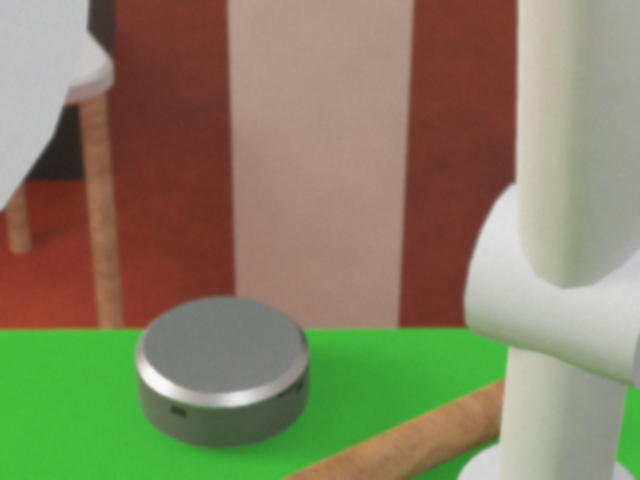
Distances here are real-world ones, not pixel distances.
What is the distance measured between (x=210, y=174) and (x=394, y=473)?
1.620 meters

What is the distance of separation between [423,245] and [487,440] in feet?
4.652

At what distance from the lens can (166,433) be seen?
2.409 ft

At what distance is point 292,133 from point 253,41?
121 mm

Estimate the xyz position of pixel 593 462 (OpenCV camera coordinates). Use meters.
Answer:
(0.111, 0.090, 0.621)

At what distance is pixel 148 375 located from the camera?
729mm

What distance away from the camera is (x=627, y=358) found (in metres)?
0.564

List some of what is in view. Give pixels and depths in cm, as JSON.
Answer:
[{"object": "can", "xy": [223, 373], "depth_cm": 72.7}]

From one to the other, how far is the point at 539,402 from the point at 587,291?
0.205 ft

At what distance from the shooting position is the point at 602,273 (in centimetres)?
56.1

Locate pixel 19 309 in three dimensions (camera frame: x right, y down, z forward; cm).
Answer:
(-39.4, 9.1, 200.9)

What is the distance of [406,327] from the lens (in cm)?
198.5

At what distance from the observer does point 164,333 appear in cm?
75.2

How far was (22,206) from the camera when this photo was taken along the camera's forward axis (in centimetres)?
208.1

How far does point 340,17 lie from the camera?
1624 mm

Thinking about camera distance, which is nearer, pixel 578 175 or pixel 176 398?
pixel 578 175

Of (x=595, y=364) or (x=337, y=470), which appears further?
(x=337, y=470)

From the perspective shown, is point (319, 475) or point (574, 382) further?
point (319, 475)
